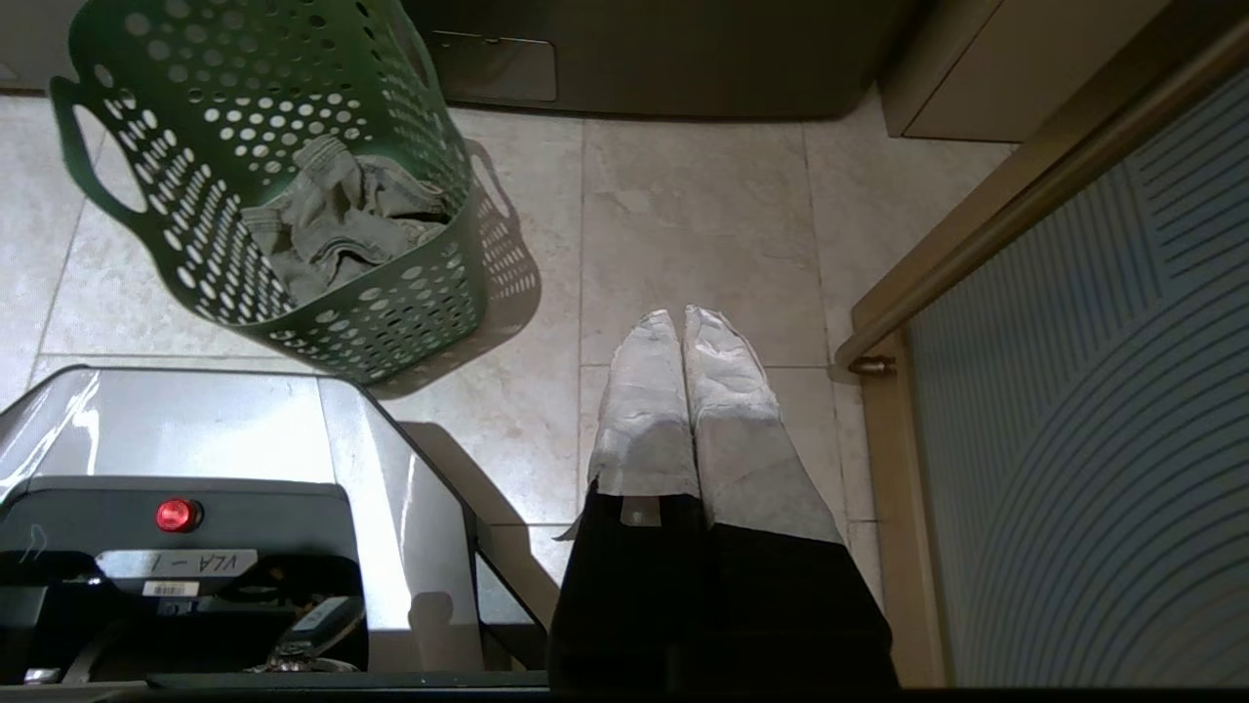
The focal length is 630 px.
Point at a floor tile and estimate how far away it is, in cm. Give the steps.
Position in the image: (700, 240)
Opposite edges: (584, 242), (812, 244)
Size in the image = sqrt((812 - 584)**2 + (244 - 242)**2) = 228 px
Physical size ~ 32.0 cm
Depth = focal length * physical size / size in the image = 630 * 32.0 / 228 = 88.4 cm
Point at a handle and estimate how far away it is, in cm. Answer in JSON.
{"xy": [62, 91], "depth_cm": 49.7}
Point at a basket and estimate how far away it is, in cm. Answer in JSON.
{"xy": [222, 79], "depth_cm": 68.7}
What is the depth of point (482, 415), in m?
0.778
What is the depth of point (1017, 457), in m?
0.529
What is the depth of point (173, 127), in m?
0.668
